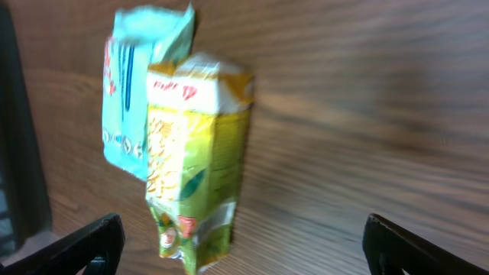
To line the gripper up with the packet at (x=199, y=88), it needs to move 22 mm to the left.
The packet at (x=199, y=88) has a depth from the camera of 129 mm.
